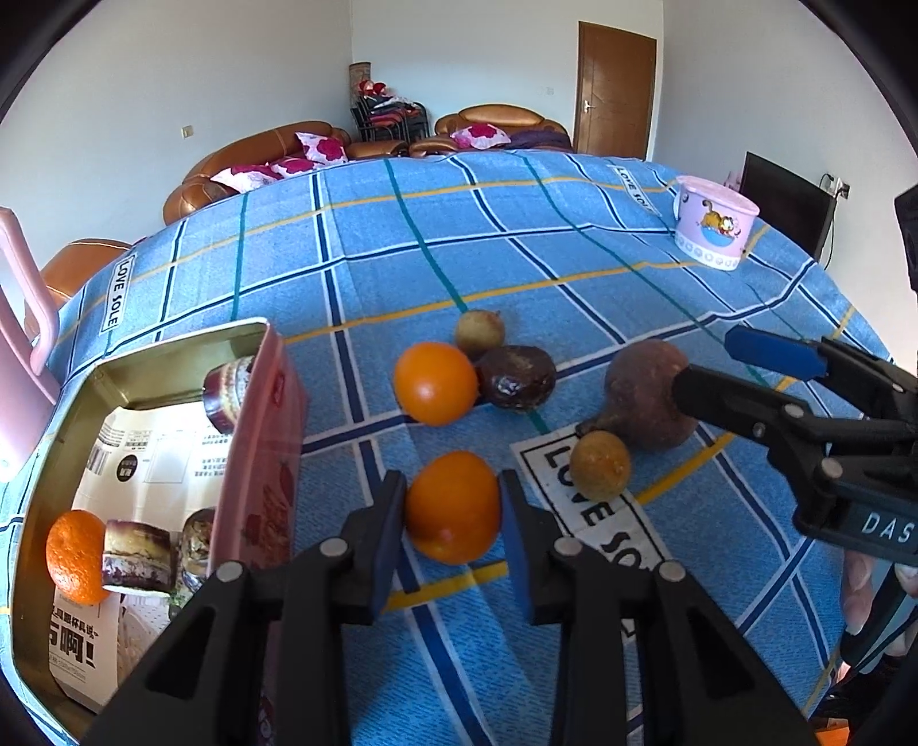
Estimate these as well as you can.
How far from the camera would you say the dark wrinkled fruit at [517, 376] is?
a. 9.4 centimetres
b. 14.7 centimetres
b
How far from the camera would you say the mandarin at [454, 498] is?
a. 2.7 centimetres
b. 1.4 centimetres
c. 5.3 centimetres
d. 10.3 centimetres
d
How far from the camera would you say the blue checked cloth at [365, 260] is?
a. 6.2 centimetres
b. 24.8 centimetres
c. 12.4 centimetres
b
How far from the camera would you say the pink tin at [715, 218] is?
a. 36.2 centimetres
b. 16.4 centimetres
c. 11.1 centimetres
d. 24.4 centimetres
d
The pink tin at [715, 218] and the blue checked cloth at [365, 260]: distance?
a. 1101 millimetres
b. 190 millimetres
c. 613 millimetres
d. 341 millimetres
d
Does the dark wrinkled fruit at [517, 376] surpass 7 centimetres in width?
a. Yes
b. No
b
